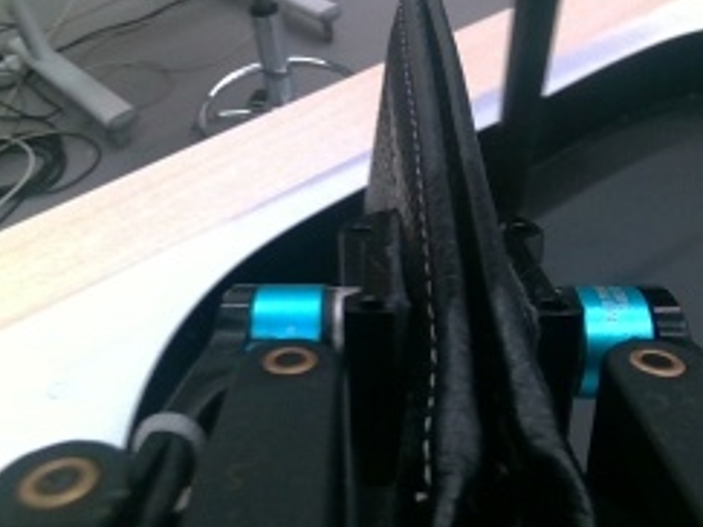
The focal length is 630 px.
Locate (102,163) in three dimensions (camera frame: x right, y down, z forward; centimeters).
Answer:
(-50.5, -20.4, 130.5)

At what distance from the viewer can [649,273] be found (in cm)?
19.3

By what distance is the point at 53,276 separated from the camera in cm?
22.8

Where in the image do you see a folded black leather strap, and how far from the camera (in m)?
[449,351], 0.083 m

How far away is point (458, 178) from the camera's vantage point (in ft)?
0.363

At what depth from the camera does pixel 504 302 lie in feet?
0.282

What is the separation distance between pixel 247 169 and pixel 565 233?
131 millimetres

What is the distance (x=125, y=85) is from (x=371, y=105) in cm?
137.2

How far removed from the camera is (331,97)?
0.297 m

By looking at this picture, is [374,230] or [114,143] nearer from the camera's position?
[374,230]

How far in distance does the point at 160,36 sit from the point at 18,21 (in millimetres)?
335

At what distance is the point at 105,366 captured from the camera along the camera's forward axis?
190 millimetres

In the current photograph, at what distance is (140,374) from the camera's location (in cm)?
18.6

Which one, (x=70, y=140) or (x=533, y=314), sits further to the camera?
(x=70, y=140)

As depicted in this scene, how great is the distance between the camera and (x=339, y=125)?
279 millimetres

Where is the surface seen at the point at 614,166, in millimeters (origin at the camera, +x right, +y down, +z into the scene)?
(96, -35, 225)

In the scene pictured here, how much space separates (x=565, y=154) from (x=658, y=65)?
4.9cm

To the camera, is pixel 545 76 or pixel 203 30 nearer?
pixel 545 76
